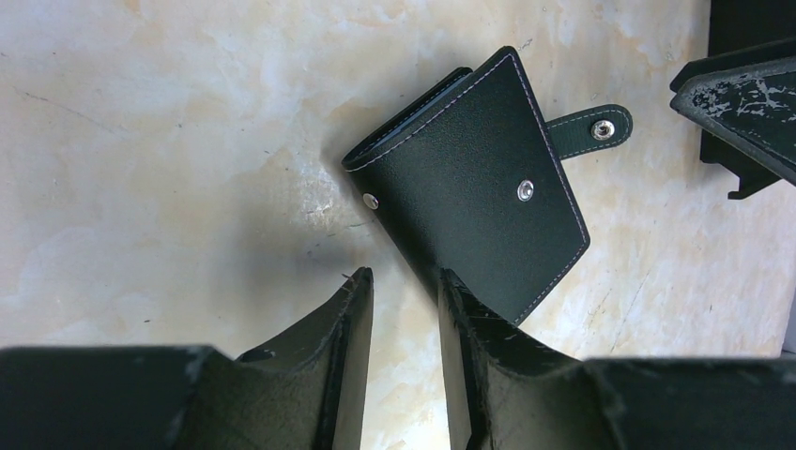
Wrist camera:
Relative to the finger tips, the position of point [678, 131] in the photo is higher.
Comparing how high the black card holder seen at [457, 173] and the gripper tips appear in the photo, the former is higher.
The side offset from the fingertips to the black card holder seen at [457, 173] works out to 2 cm right.
